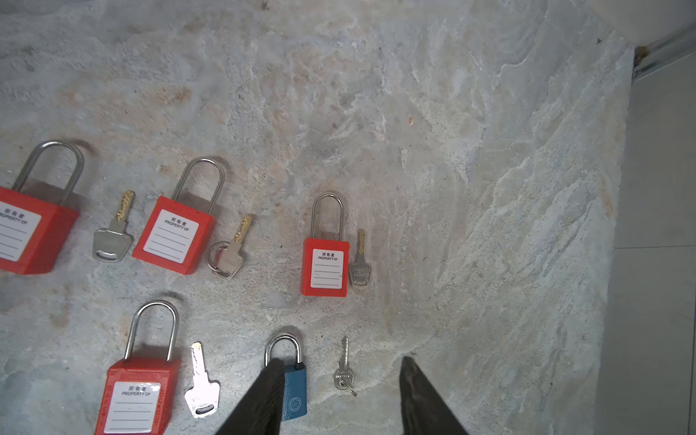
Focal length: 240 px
Find the distance between the loose key near <344, 375> and the camera. Tell me briefly. 8.8 in from the camera.
In this picture, how far from the camera is the shut blue padlock near <296, 393>? Tell me briefly. Close to 7.9 in.
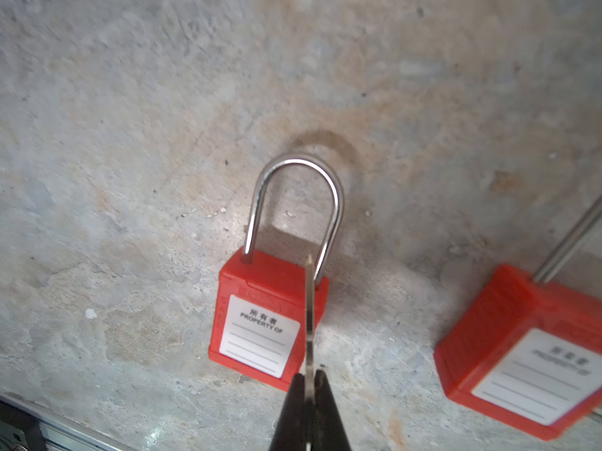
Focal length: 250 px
Find the distance between the red padlock near <255, 335> and the camera. Tell me briefly. 3.7 in from the camera.
In this picture, how far from the camera is the point at <142, 335>? Tell me briefly. Close to 5.5 in.
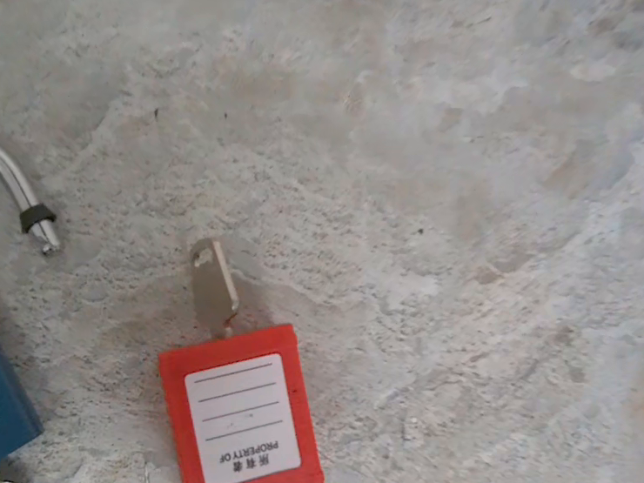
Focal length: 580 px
Find the distance between the open red padlock near <243, 424> and the camera. Tell me briefly. 6.0 in from the camera.
In this picture, how far from the camera is the point at <202, 225>? Tell me briefly. Close to 7.0 in.
